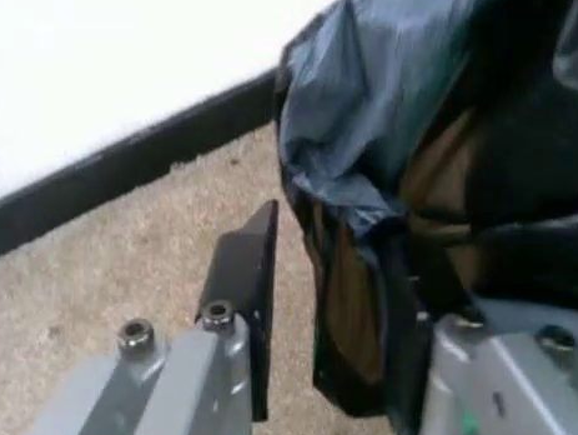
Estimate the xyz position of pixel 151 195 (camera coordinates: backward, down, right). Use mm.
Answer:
(-496, -20, -168)

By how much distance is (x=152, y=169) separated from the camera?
1.647 ft

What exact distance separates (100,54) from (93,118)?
0.061 metres

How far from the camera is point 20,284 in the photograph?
471 mm

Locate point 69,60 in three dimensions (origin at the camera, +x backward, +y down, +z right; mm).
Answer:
(-418, -121, -227)

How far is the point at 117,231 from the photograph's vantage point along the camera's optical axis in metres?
0.477

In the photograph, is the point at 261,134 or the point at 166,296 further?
the point at 261,134

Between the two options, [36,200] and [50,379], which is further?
[36,200]

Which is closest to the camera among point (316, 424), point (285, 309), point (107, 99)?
point (316, 424)

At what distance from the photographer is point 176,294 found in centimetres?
41.1

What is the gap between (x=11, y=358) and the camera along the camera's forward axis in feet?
1.371

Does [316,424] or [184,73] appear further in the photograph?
[184,73]

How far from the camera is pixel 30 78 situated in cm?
41.7

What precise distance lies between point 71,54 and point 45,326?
217mm

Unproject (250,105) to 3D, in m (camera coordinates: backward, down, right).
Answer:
(-0.494, -0.101, -0.046)

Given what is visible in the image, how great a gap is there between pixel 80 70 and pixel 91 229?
14.3 cm

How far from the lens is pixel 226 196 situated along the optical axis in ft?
1.531

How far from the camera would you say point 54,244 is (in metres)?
0.492

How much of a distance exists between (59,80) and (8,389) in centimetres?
24.1

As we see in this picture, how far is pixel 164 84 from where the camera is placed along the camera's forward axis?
1.499ft

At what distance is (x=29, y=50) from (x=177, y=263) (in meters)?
0.215

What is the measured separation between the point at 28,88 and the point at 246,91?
23.1cm

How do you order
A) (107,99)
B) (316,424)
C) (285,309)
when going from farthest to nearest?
1. (107,99)
2. (285,309)
3. (316,424)
